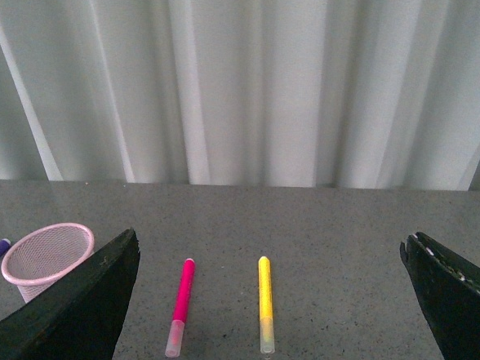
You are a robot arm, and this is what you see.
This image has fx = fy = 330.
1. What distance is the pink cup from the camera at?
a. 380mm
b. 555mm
a. 380mm
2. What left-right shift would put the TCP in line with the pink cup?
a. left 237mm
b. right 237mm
a. left 237mm
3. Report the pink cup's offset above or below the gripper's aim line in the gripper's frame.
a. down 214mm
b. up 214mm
a. down 214mm
